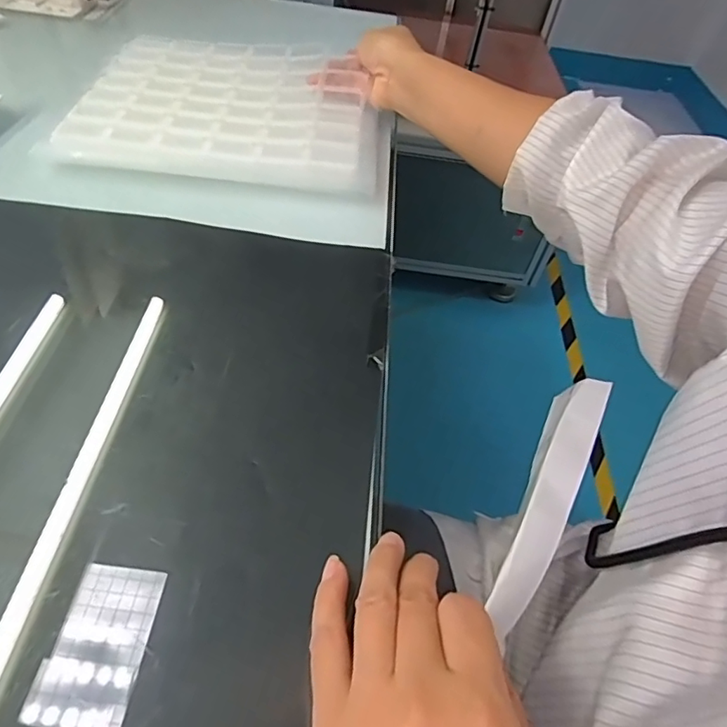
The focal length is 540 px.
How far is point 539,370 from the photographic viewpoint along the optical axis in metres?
1.644

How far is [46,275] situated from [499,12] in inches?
66.84

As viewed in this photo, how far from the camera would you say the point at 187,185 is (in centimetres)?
43.4

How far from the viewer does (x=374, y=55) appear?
1.472 ft

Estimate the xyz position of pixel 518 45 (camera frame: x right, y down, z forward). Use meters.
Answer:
(0.425, -0.877, 1.380)

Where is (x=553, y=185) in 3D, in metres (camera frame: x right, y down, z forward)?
(0.140, -0.134, 0.386)

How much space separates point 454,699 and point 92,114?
48.9cm

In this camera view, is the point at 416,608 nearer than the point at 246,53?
Yes

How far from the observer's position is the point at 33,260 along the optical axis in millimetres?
389

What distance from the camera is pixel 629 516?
0.950 ft

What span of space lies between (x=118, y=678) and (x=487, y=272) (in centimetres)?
201.4

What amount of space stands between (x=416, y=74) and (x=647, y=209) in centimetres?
22.3

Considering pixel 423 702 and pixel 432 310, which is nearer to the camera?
pixel 423 702

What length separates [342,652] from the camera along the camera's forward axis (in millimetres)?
224

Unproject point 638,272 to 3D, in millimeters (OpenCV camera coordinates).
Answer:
(166, -58, 323)

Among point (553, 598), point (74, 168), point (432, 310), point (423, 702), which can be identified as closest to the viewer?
point (423, 702)

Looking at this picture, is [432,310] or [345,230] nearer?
[345,230]

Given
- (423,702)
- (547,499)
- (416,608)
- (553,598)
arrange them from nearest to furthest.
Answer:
(423,702) < (416,608) < (547,499) < (553,598)

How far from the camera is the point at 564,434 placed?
14.90 inches

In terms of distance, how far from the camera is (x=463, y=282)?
4.923ft

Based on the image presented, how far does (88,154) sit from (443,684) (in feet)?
1.431

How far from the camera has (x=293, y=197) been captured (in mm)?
448

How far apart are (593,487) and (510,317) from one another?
519 mm
